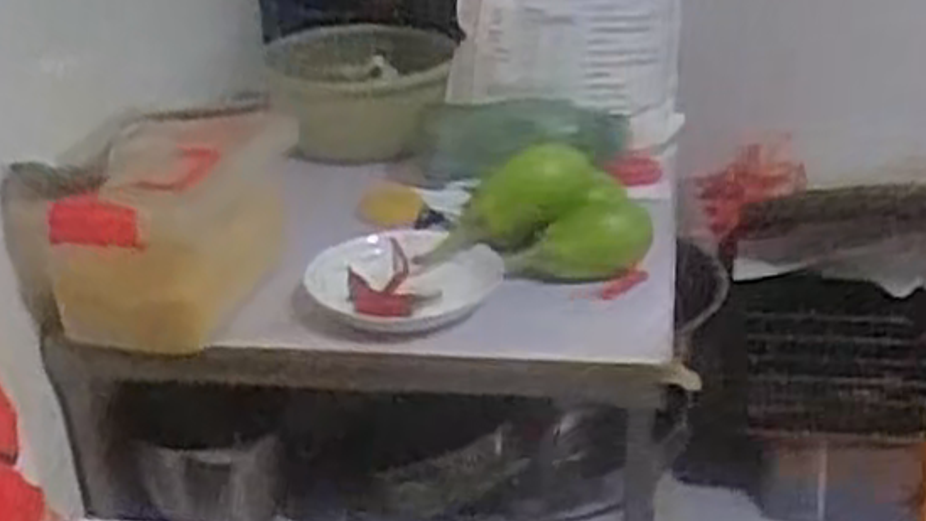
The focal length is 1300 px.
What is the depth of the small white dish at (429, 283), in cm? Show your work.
Edge pixels: (301, 282), (504, 274)
Actual size: about 21.2 cm
Apparent size = sqrt((504 - 301)^2 + (282 - 274)^2) = 203 px
Depth = focal length * actual size / apparent size = 1300 * 21.2 / 203 = 135.8 cm
